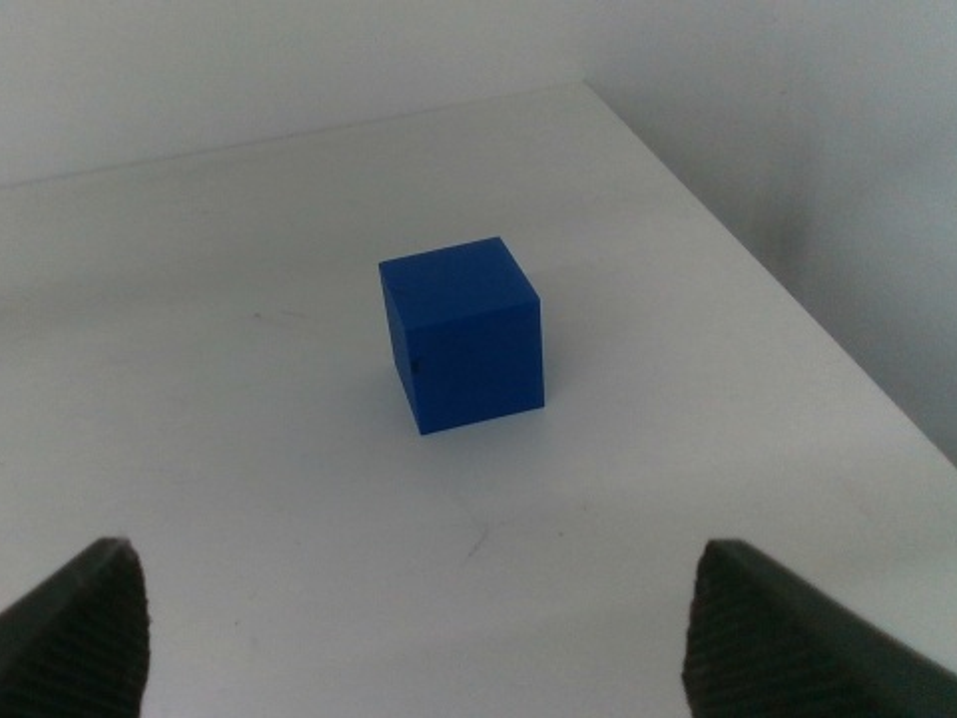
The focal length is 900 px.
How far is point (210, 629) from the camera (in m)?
0.29
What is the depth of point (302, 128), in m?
0.62
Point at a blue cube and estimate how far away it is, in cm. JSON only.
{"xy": [463, 334], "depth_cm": 32.4}
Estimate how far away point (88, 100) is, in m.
0.60
